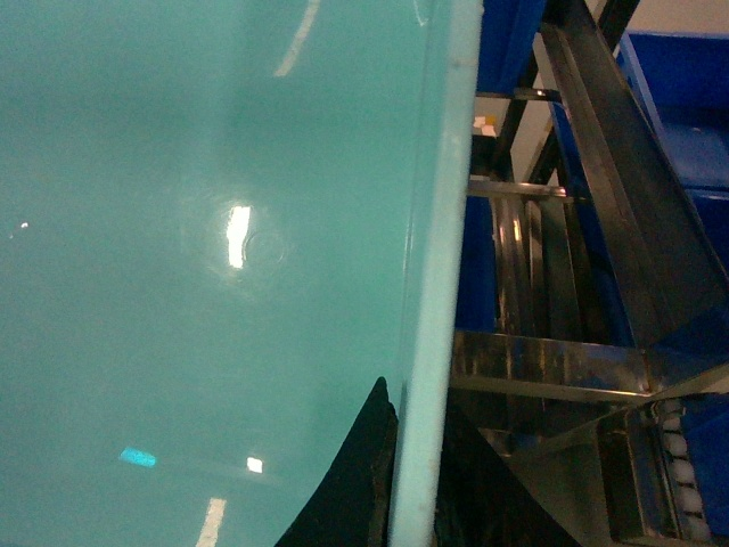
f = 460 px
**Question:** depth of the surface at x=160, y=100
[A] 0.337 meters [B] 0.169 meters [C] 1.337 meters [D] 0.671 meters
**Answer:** [B]

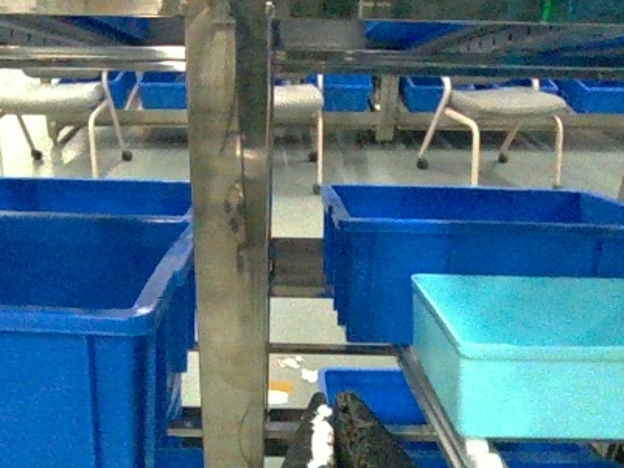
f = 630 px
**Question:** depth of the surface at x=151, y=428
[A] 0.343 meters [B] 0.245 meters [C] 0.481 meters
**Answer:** [C]

